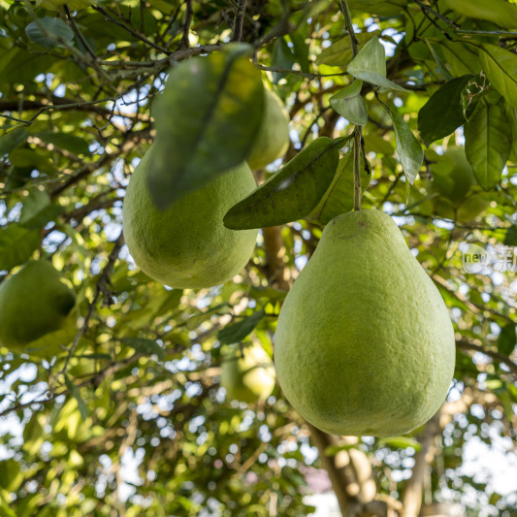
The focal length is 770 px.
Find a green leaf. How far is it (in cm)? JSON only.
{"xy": [205, 121], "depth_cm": 40.9}
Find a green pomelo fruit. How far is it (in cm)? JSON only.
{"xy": [364, 333], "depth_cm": 62.7}
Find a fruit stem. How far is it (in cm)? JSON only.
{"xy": [357, 168], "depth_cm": 70.9}
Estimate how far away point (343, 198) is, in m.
0.793
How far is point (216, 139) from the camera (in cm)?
40.5
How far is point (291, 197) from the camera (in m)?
0.649
